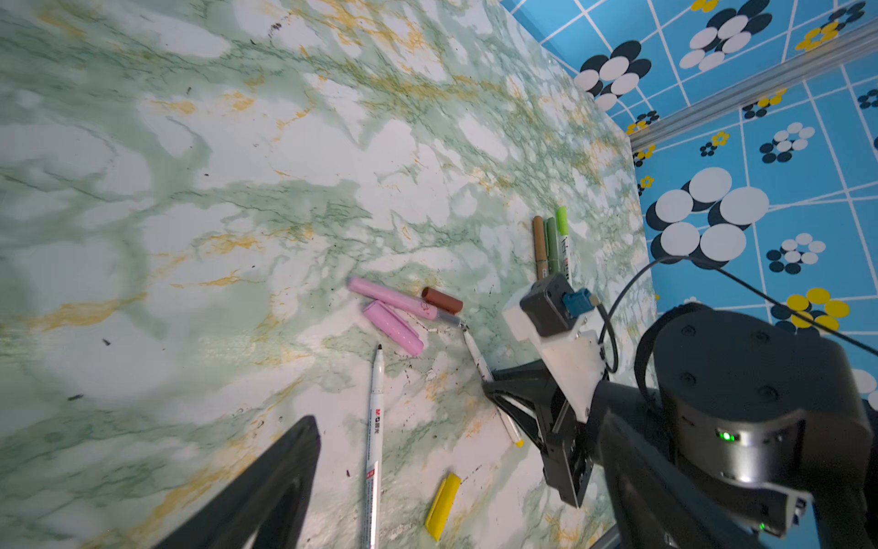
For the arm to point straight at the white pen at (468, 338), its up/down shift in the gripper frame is 11.6 centimetres down.
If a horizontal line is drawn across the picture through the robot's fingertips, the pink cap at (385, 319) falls above it.
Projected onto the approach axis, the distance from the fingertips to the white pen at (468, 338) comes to 17.4 centimetres.
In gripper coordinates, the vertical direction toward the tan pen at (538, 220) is down.
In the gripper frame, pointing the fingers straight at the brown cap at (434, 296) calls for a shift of 1.8 centimetres left and 6.8 centimetres down.
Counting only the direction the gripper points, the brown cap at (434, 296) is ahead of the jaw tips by 17.1 centimetres.
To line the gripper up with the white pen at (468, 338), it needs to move 1.3 centimetres right.
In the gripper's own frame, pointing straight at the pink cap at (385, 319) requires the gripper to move down.
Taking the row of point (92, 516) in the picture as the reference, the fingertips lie above it.
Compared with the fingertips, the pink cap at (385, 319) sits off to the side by 5.4 centimetres left.
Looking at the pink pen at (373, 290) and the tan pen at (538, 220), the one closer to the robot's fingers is the pink pen.
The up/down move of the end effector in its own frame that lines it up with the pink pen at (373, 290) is 4.3 centimetres down.
